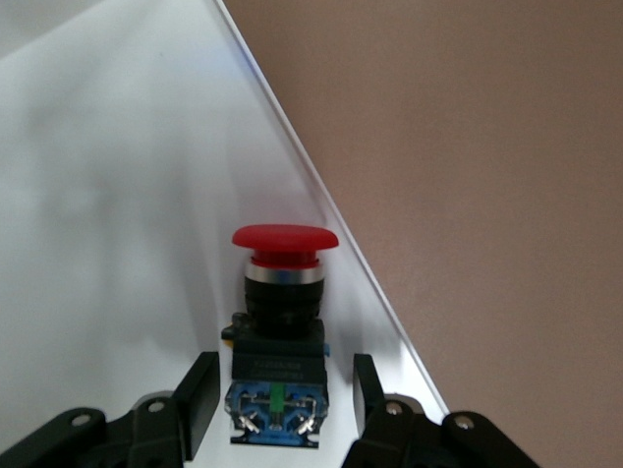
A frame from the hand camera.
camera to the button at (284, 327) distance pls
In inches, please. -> 5.5
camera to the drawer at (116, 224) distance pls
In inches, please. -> 6.7
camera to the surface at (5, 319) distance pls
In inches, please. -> 6.5
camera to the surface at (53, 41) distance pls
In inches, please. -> 6.4
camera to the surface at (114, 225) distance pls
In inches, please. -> 6.7
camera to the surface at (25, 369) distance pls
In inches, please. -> 6.6
